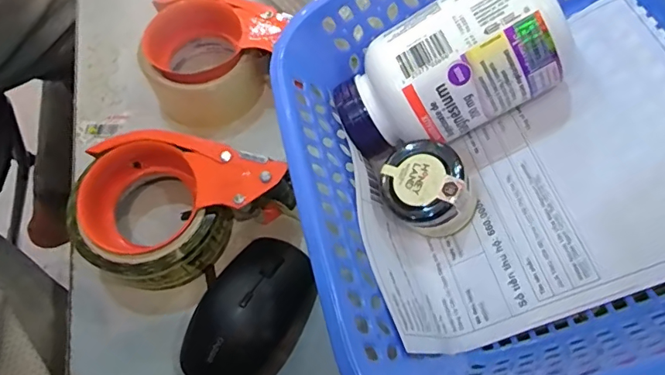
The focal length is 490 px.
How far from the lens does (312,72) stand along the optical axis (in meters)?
0.278

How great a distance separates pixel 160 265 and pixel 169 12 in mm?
209

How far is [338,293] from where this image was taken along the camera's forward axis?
0.666 feet

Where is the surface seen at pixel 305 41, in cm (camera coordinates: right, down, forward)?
(-1.5, -8.2, 27.2)

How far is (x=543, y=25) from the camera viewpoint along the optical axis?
21.6cm

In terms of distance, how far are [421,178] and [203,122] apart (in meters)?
0.256

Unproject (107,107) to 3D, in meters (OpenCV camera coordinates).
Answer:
(-0.198, -0.070, 0.430)

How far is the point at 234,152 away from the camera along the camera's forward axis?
0.331 metres

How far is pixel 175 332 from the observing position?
33.7 cm

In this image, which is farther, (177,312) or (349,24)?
(177,312)

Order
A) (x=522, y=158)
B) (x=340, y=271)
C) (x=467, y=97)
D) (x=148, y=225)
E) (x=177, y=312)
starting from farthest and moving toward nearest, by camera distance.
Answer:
(x=148, y=225), (x=177, y=312), (x=522, y=158), (x=467, y=97), (x=340, y=271)

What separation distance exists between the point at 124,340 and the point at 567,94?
1.039 feet

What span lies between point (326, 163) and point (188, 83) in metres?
0.191

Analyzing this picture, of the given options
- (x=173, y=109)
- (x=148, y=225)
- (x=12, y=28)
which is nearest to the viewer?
(x=148, y=225)

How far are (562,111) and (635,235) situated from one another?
0.243 feet

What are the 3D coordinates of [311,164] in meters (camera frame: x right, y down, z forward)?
(-0.010, -0.011, 0.237)

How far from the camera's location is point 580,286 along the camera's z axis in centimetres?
22.4

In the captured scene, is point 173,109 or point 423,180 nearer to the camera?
point 423,180

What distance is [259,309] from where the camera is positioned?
0.316 meters

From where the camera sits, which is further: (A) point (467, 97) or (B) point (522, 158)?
(B) point (522, 158)

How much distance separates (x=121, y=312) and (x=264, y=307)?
106 mm

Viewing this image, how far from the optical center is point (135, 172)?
0.361m

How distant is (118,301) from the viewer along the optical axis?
0.347 m
